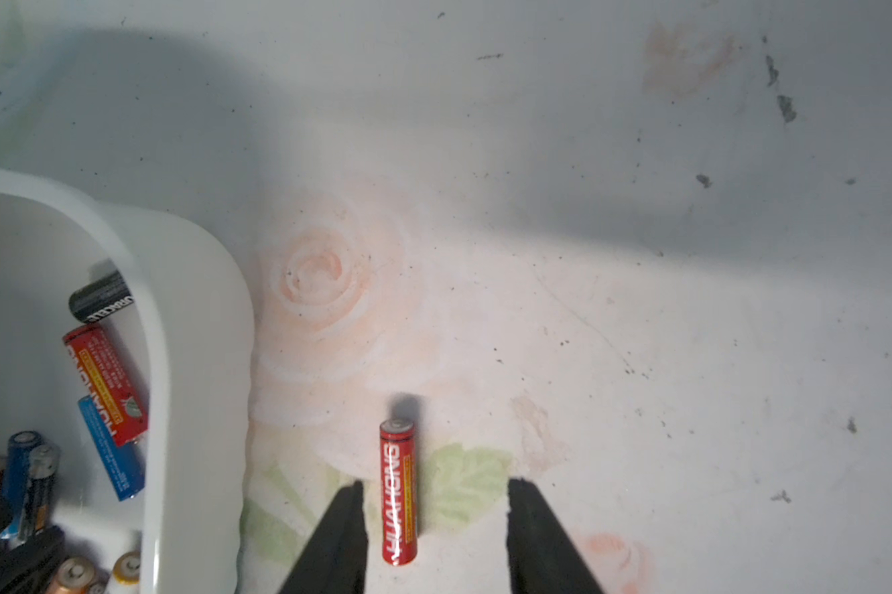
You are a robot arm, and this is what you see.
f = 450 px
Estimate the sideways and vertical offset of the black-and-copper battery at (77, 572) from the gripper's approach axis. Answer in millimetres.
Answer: left 152 / down 123
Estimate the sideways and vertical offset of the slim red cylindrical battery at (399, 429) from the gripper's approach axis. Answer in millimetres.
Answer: left 9 / down 46
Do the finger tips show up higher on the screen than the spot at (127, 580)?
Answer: Yes.
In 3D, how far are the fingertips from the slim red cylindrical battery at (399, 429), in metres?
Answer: 0.075
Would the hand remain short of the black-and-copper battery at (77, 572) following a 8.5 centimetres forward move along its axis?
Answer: No.
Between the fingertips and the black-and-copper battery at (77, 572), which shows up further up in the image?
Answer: The fingertips.
